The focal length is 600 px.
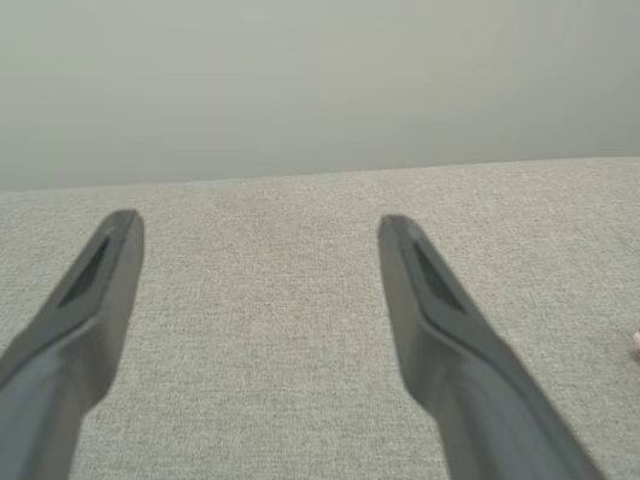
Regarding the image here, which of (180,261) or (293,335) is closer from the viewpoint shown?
(293,335)

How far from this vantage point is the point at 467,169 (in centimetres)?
48.5

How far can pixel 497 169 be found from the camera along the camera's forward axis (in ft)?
1.59

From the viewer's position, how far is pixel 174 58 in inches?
24.64

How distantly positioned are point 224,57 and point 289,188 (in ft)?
0.78

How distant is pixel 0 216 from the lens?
0.43m

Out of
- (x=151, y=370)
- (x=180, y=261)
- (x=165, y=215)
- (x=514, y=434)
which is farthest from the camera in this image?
(x=165, y=215)

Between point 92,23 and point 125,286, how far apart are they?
607mm

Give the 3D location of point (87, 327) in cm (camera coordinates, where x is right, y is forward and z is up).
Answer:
(-3.2, 8.0, -1.2)

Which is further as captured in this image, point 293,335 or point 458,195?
point 458,195

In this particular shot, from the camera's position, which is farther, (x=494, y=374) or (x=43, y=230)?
(x=43, y=230)

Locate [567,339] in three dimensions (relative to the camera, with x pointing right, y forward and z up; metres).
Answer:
(0.118, 0.311, -0.047)

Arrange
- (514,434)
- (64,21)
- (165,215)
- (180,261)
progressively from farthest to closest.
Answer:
(64,21), (165,215), (180,261), (514,434)

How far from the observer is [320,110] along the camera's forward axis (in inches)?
25.85

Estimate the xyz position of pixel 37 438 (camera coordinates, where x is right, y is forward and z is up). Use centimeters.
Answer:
(-3.2, 6.7, -2.3)

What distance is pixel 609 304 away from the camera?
1.096 feet

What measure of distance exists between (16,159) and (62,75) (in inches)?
5.66

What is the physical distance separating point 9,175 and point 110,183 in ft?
0.46

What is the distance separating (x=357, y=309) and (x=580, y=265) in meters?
0.14

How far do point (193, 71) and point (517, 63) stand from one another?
34.1cm

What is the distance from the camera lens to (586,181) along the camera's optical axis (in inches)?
18.33

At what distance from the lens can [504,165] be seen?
0.49 metres

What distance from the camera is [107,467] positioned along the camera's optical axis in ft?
0.81
